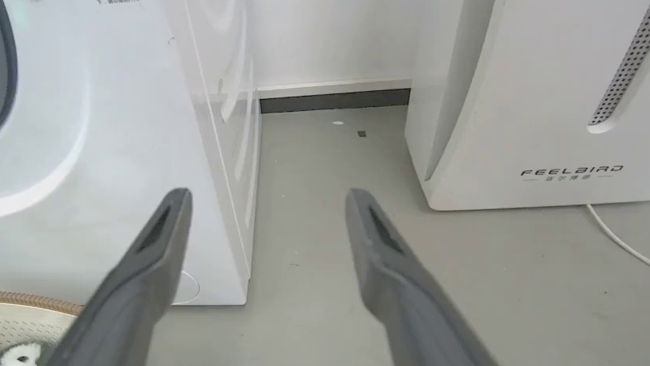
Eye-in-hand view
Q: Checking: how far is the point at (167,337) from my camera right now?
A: It's 533 millimeters away.
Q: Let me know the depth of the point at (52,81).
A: Looks like 299 millimeters.
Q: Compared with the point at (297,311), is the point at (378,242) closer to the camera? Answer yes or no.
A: yes
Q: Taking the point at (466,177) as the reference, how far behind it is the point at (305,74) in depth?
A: About 240 millimeters further away.
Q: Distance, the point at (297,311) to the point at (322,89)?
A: The distance is about 518 millimeters.
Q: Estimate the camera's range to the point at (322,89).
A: Roughly 895 millimeters from the viewpoint.
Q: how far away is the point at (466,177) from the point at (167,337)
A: About 504 millimeters.
